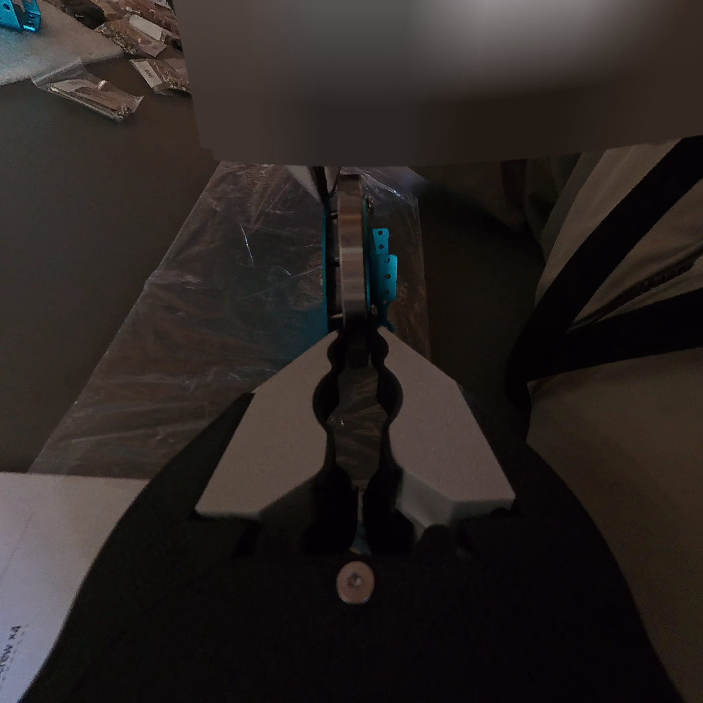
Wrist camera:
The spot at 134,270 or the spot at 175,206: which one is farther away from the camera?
Of the spot at 134,270 and the spot at 175,206, the more distant from the viewpoint is the spot at 175,206.
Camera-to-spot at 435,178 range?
The range from the camera to the spot at 435,178 is 336 millimetres.
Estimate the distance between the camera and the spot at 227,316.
In camera coordinates, the spot at 227,316 has a depth of 185 millimetres.
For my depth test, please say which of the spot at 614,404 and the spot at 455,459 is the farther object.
In terms of distance to the camera, between the spot at 614,404 and the spot at 455,459 the larger belongs to the spot at 614,404.
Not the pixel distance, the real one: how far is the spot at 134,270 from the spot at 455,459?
Going straight from the spot at 134,270 to the spot at 455,459 covers 191 millimetres.
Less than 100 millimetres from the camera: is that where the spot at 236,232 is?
No.
